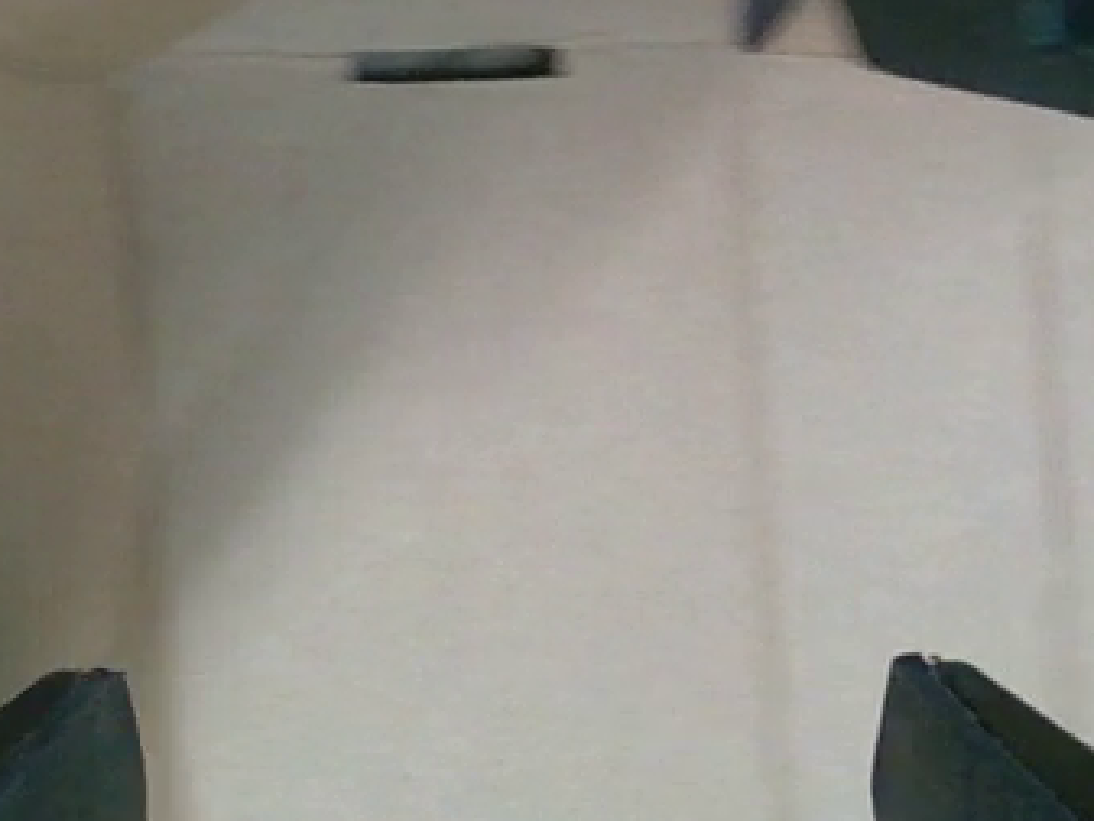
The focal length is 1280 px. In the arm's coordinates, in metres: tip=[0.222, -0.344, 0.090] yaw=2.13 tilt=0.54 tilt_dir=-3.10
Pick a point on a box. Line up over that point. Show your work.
Box: pixel (508, 426)
Where the gripper would land: (340, 549)
Offset right in the image ≈ 0.024 m
Offset up in the image ≈ 0.016 m
Image right, in the arm's axes = (cos(yaw), sin(yaw)) = (cos(2.13), sin(2.13)) = (-0.531, 0.848)
Image up, in the arm's axes = (-sin(yaw), cos(yaw)) = (-0.848, -0.531)
Move = offset right * image right + offset up * image up = 0.024 * (-0.531, 0.848) + 0.016 * (-0.848, -0.531) = (-0.026, 0.012) m
New position = tip + move = (0.222, -0.344) + (-0.026, 0.012) = (0.196, -0.332) m
Distance to move = sqrt((-0.026)^2 + 0.012^2) = 0.029 m
Lined up before the move (within 0.02 m)? 0.029 >= 0.02, so no
